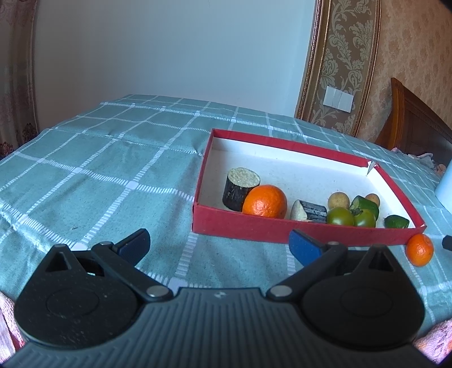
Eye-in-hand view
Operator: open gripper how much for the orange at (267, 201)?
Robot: 0.038 m
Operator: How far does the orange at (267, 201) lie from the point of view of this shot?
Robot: 0.171 m
